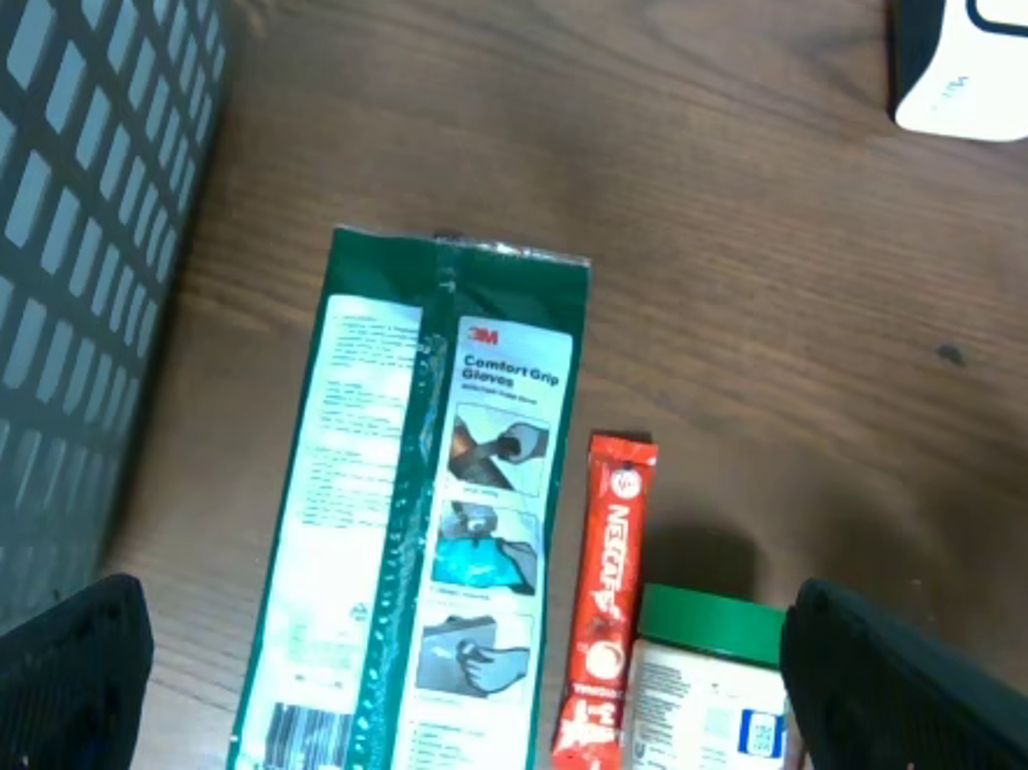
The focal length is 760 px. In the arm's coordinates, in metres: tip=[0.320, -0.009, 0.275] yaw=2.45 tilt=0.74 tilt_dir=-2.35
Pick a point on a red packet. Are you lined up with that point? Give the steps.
Red packet: at (624, 459)
Where the gripper would land, going straight down: (412, 583)
Error right in the picture ≈ 0.104 m
Error up in the picture ≈ 0.060 m
Picture right, in the arm's axes = (cos(yaw), sin(yaw)) = (cos(2.45), sin(2.45)) = (-0.770, 0.638)
Picture up, in the arm's axes = (-sin(yaw), cos(yaw)) = (-0.638, -0.770)
Move = error right * picture right + error up * picture up = 0.104 * (-0.770, 0.638) + 0.060 * (-0.638, -0.770) = (-0.118, 0.020) m
Target = tip + move = (0.320, -0.009) + (-0.118, 0.020) = (0.202, 0.011) m
Length of the move = sqrt((-0.118)^2 + 0.020^2) = 0.120 m
Lined up (within 0.02 m)? 0.120 >= 0.02, so no
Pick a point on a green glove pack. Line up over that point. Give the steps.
Green glove pack: at (391, 680)
Where the gripper would land, going straight down: (412, 583)
Error right in the picture ≈ -0.008 m
Error up in the picture ≈ -0.043 m
Picture right, in the arm's axes = (cos(yaw), sin(yaw)) = (cos(2.45), sin(2.45)) = (-0.770, 0.638)
Picture up, in the arm's axes = (-sin(yaw), cos(yaw)) = (-0.638, -0.770)
Move = error right * picture right + error up * picture up = -0.008 * (-0.770, 0.638) + (-0.043) * (-0.638, -0.770) = (0.034, 0.028) m
Target = tip + move = (0.320, -0.009) + (0.034, 0.028) = (0.354, 0.019) m
Length of the move = sqrt(0.034^2 + 0.028^2) = 0.044 m
Lined up before moving (within 0.02 m)? 0.044 >= 0.02, so no
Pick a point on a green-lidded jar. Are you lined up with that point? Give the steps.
Green-lidded jar: at (705, 692)
Where the gripper would land, going straight down: (412, 583)
Error right in the picture ≈ 0.118 m
Error up in the picture ≈ -0.040 m
Picture right, in the arm's axes = (cos(yaw), sin(yaw)) = (cos(2.45), sin(2.45)) = (-0.770, 0.638)
Picture up, in the arm's axes = (-sin(yaw), cos(yaw)) = (-0.638, -0.770)
Move = error right * picture right + error up * picture up = 0.118 * (-0.770, 0.638) + (-0.040) * (-0.638, -0.770) = (-0.065, 0.106) m
Target = tip + move = (0.320, -0.009) + (-0.065, 0.106) = (0.255, 0.097) m
Length of the move = sqrt((-0.065)^2 + 0.106^2) = 0.124 m
Lined up (within 0.02 m)? 0.124 >= 0.02, so no
